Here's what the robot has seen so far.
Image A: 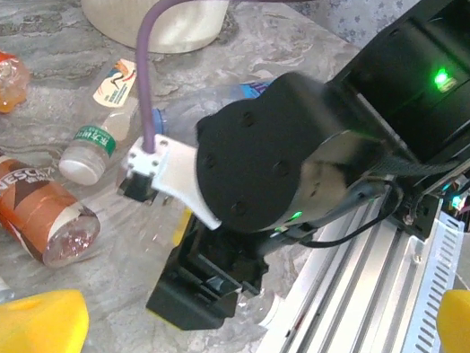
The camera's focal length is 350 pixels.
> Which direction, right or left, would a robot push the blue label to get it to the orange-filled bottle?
left
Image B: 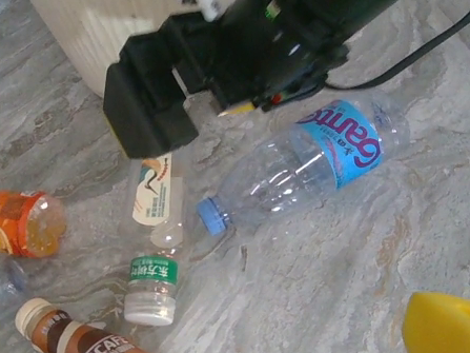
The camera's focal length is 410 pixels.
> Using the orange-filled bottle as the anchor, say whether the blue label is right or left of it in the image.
right
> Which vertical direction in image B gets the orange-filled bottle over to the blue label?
up
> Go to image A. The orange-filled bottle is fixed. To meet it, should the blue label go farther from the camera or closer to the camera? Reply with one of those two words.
closer
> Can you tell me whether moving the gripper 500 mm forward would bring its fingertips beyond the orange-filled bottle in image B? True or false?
true
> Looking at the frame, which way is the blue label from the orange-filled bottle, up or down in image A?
up
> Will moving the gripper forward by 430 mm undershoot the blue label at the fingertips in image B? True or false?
false
